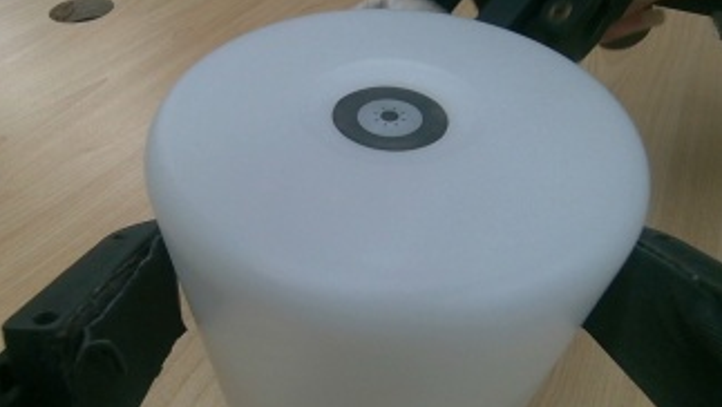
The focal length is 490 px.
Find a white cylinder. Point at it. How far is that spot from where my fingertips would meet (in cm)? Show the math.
Where the fingertips would meet: at (370, 247), depth ≈ 11.4 cm
White cylinder: at (399, 164), depth ≈ 6.5 cm
Forward = object depth - fingertip depth = 6.5 - 11.4 = -4.9 cm
Right of the fingertips ≈ 0.0 cm
Down from the fingertips ≈ -1.4 cm
Total distance = √(forward² + right² + down²) = √((-4.9)² + 0.0² + (-1.4)²) = 5.1 cm
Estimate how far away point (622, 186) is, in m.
0.063
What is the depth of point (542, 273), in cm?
5.3
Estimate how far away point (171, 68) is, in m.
0.325
